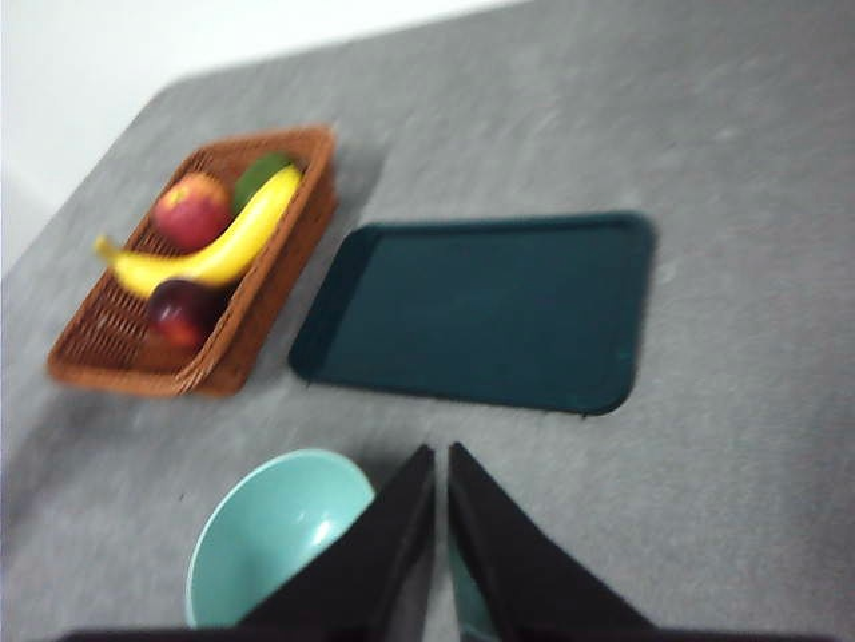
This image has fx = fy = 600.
Operator: From the wrist camera view, is the teal bowl at x=261, y=534 on the gripper's left side? Write 1 for yes and 0 for no.
Robot: 1
Operator: Going 8 centimeters along the direction the fingers point: short of the teal bowl at x=261, y=534 still? Write 1 for yes and 0 for no.
Robot: 1
Operator: In the gripper frame, where vertically is the teal bowl at x=261, y=534 compared with the gripper's line of pointing?
Robot: down: 19.0 centimeters
